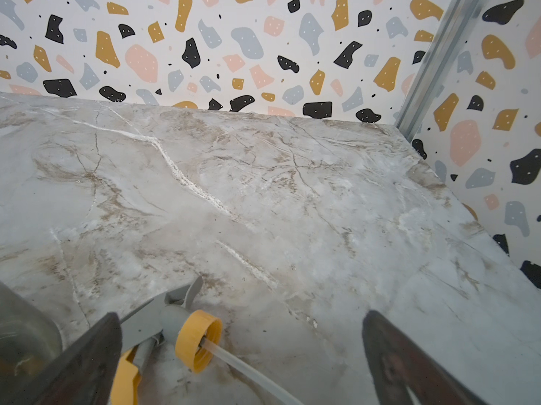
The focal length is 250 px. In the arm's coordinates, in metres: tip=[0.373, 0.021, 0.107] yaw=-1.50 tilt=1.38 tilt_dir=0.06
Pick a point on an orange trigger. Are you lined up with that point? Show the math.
Orange trigger: at (170, 318)
Spot straight below the gripper: (234, 400)
Gap right in the picture ≈ -0.045 m
Gap up in the picture ≈ 0.034 m
Picture right, in the arm's axes = (cos(yaw), sin(yaw)) = (cos(-1.50), sin(-1.50)) = (0.071, -0.997)
Picture up, in the arm's axes = (-sin(yaw), cos(yaw)) = (0.997, 0.071)
Move = gap right * picture right + gap up * picture up = -0.045 * (0.071, -0.997) + 0.034 * (0.997, 0.071) = (0.031, 0.047) m
New position = tip + move = (0.373, 0.021) + (0.031, 0.047) = (0.404, 0.068) m
Length of the move = sqrt(0.031^2 + 0.047^2) = 0.056 m
Lined up (within 0.02 m)? 0.056 >= 0.02, so no
